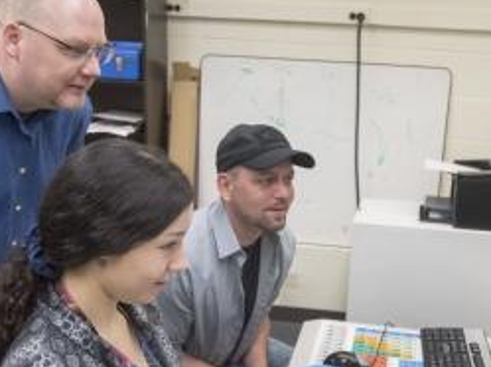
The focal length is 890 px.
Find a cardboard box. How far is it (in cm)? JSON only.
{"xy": [184, 117], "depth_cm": 350.6}
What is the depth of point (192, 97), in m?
3.486
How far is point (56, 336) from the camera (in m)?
1.384
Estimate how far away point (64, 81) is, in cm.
189.7
